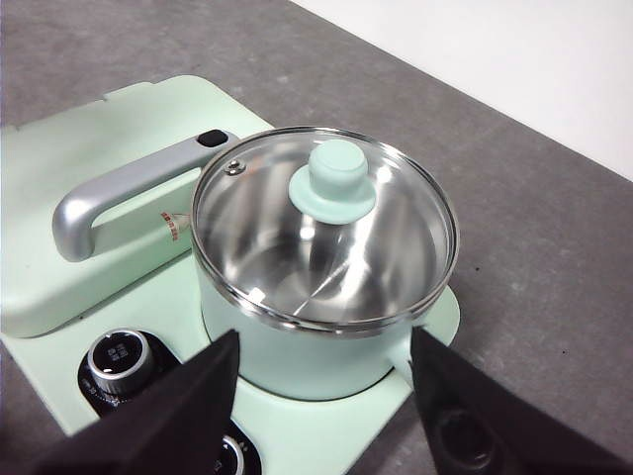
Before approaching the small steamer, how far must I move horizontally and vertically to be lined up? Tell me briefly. 9 mm left and 61 mm down, then it's aligned.
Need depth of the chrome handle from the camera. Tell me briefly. About 277 mm.
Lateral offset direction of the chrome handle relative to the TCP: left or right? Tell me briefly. Easy: left.
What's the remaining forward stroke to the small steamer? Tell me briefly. Estimated 85 mm.
